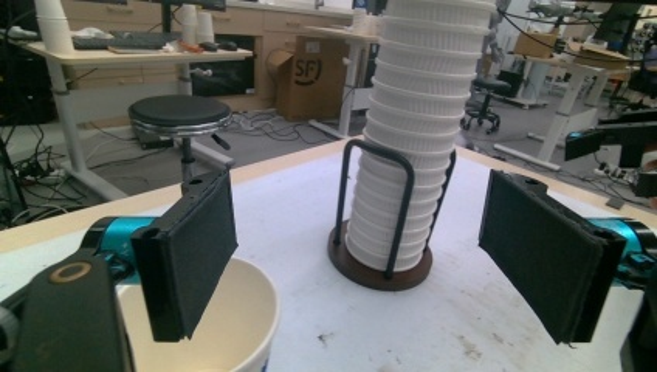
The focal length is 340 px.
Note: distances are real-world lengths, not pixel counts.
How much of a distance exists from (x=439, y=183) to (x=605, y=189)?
8.715ft

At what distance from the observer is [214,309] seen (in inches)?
7.87

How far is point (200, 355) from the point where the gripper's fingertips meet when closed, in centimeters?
16.4

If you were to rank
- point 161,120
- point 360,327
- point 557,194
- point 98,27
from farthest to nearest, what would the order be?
1. point 98,27
2. point 161,120
3. point 557,194
4. point 360,327

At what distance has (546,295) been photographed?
77 mm

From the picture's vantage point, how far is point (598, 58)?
6.689 feet

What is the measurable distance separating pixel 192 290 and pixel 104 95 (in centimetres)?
182.2

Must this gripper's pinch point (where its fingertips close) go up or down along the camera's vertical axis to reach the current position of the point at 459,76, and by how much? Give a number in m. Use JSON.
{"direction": "up", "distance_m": 0.084}

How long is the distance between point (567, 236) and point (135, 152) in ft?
7.31

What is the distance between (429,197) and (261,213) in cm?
20.2

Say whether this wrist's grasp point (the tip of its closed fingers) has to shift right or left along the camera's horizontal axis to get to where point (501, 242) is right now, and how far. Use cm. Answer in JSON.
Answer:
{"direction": "right", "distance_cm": 4.0}

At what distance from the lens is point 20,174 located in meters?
1.53

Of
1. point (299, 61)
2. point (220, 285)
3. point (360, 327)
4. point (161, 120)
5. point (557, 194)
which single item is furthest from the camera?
point (299, 61)

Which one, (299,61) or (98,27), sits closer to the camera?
(98,27)

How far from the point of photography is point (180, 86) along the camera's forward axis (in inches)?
70.88

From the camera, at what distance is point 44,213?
133.2 cm

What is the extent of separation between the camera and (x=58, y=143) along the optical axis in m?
1.92

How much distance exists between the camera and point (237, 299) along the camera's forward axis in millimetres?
189

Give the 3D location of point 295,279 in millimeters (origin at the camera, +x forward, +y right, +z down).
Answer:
(309, -31, 86)

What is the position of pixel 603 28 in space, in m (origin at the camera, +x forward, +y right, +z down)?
(2.366, 1.945, -1.113)

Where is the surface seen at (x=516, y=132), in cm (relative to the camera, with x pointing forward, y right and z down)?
(333.8, 187.4, -53.1)

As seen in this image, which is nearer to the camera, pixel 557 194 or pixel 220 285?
pixel 220 285

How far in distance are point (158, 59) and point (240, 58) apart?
429 millimetres

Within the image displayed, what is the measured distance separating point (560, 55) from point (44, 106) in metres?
3.44

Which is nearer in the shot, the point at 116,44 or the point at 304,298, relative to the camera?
the point at 304,298

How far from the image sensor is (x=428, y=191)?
0.912ft

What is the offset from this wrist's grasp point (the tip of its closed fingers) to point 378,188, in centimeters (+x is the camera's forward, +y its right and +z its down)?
(16.8, 3.2, -0.5)
